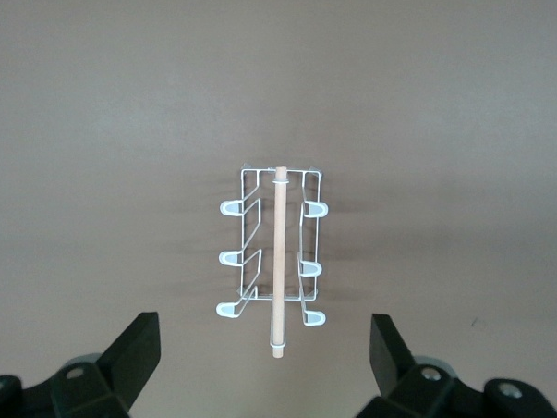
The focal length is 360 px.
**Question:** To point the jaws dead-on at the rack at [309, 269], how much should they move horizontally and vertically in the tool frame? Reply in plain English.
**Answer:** The alignment correction needed for the rack at [309, 269] in gripper coordinates is 3.9cm right and 5.6cm down.

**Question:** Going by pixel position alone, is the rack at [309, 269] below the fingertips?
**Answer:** No.

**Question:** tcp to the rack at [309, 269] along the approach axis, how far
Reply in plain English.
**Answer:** Along the gripper's pointing direction, the rack at [309, 269] lies ahead of the fingertips by 30.2cm.

